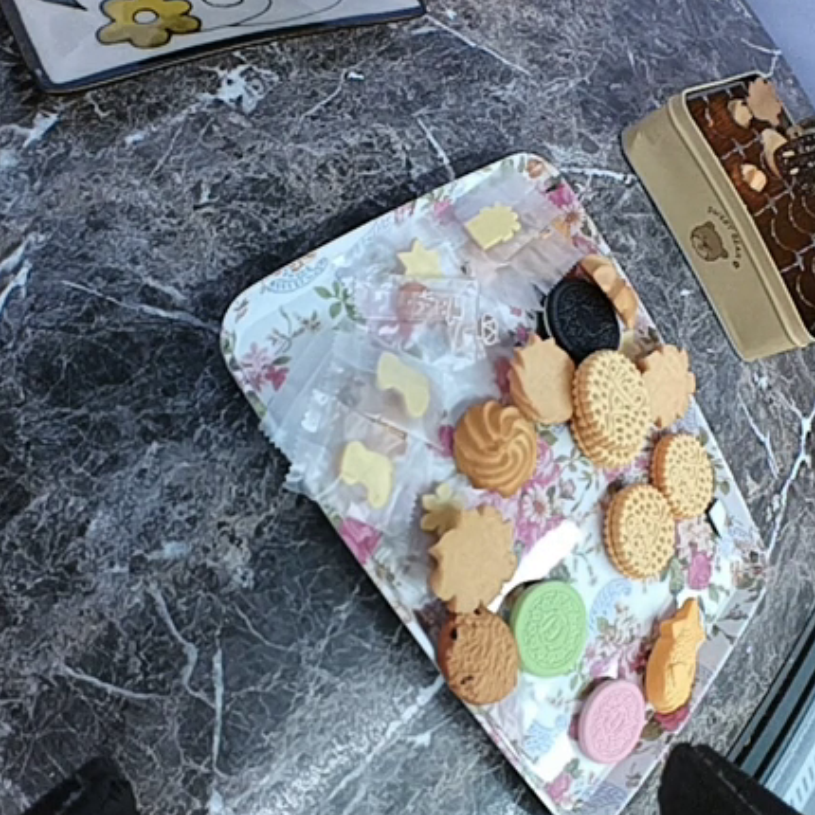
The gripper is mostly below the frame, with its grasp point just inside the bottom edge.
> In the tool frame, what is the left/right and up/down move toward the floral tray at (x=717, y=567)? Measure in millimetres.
You'd move 192 millimetres right and 118 millimetres down.
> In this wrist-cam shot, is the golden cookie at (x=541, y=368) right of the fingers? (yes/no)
yes
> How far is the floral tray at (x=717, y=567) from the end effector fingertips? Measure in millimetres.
I estimate 322 millimetres.
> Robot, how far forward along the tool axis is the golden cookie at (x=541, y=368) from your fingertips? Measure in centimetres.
Around 21.1 centimetres forward.
